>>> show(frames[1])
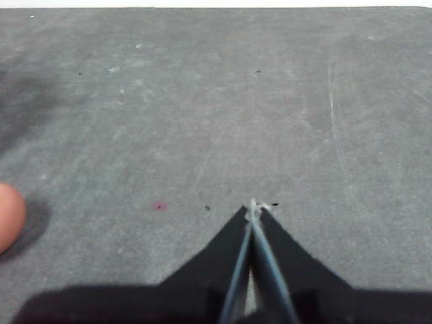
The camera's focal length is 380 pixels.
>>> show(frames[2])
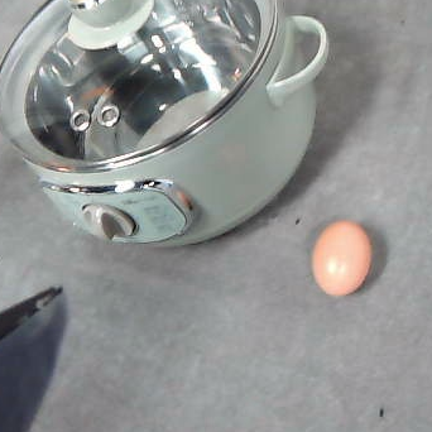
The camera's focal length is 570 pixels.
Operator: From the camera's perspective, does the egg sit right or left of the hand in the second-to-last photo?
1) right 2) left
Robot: 2
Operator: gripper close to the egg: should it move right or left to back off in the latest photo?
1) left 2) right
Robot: 1
